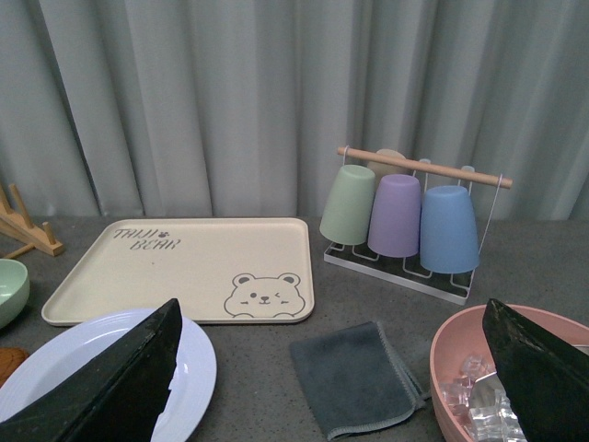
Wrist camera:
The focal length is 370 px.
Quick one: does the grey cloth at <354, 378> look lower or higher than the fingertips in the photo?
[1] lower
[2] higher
1
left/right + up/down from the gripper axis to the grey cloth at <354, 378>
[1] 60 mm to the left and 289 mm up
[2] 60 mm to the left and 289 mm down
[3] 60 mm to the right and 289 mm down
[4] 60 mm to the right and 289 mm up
3
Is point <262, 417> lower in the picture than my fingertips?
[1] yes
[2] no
1
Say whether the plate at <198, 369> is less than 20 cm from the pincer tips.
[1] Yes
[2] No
2
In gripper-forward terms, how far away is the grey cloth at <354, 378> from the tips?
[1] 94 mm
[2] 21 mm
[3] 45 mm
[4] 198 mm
4
